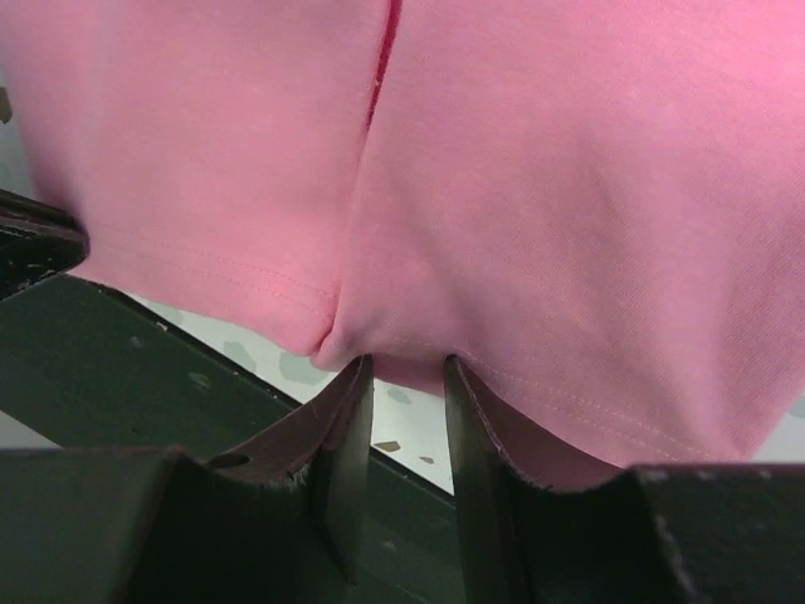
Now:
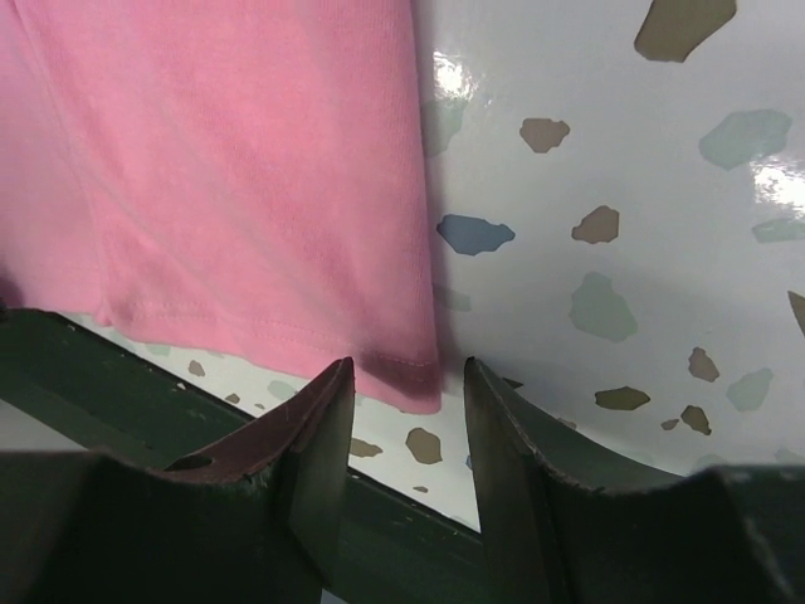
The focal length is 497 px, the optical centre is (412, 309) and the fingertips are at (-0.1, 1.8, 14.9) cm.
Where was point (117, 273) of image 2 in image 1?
[365, 296]
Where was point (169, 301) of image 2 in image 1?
[411, 336]
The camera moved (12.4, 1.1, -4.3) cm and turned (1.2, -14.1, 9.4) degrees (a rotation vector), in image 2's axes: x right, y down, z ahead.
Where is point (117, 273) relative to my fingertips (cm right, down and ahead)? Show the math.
Match in image 1: (365, 296)
Lens distortion: small
Corrected for the turn = (365, 296) rotated by (-1.2, 14.1, -9.4) degrees = (487, 304)
Shift in x = 487 - 117 = 370 px
Pixels from centre = 487 - 412 = 75 px
Depth = (focal length * move right - pixels from centre * move ahead) / shift = (497 * 12.4 - 75 * (-4.3)) / 370 = (6162.8 - (-322.5)) / 370 = 6485.3 / 370 = 17.5 cm
Right of the camera = (x - centre x) * depth / focal length = (117 - 412) * 17.5 / 497 = -10.4 cm
Down from the camera = (y - centre y) * depth / focal length = (273 - 309) * 17.5 / 497 = -1.3 cm
Offset = (right, down, depth) - fingertips = (-10.4, -1.3, 17.5) - (-0.1, 1.8, 14.9) = (-10.3, -3.1, 2.6) cm
Between the fingers? no
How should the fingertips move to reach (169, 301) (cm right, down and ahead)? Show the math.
Match in image 1: (411, 336)
Lens distortion: small
Corrected for the turn = (411, 336) rotated by (-1.2, 14.1, -9.4) degrees = (541, 337)
Shift in x = 541 - 169 = 372 px
Pixels from centre = 541 - 412 = 129 px
Depth = (focal length * move right - pixels from centre * move ahead) / shift = (497 * 12.4 - 129 * (-4.3)) / 372 = (6162.8 - (-554.7)) / 372 = 6717.5 / 372 = 18.1 cm
Right of the camera: about -9.0 cm
Down from the camera: about -0.3 cm
Offset = (right, down, depth) - fingertips = (-9.0, -0.3, 18.1) - (-0.1, 1.8, 14.9) = (-8.9, -2.1, 3.2) cm
Between the fingers? no
